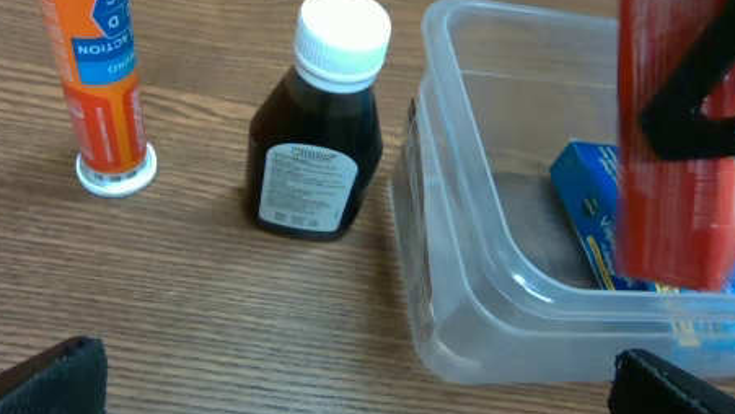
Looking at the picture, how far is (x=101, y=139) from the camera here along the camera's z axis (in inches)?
7.96

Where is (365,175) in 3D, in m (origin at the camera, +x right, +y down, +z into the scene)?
(-0.001, -0.012, 0.205)

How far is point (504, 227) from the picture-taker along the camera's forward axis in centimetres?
14.4

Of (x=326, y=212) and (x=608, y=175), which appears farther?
(x=608, y=175)

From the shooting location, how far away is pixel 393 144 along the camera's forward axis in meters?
0.291

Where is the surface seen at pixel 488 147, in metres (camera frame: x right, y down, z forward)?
(0.068, -0.034, 0.300)

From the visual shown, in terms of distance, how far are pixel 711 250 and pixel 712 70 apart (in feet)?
0.168

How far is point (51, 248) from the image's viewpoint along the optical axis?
0.697 feet

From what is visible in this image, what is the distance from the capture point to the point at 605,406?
232mm

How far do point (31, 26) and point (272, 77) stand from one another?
132 mm

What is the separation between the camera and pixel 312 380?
209 millimetres

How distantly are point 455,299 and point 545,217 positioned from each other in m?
0.129

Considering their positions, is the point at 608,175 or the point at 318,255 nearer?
the point at 318,255

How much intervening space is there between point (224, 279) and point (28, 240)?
8.0 cm

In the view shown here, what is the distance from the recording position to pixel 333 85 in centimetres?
16.6

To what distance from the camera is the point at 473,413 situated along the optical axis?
217 millimetres

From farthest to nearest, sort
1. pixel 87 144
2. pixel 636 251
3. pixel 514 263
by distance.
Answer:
pixel 87 144
pixel 636 251
pixel 514 263

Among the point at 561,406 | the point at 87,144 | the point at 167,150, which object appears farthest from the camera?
the point at 167,150

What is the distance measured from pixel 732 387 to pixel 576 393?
85 mm

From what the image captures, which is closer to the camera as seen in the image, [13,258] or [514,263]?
[514,263]

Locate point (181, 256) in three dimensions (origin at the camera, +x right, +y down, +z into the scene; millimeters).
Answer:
(-79, 21, 224)

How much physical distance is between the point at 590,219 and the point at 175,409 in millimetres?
206

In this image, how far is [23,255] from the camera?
0.683 ft
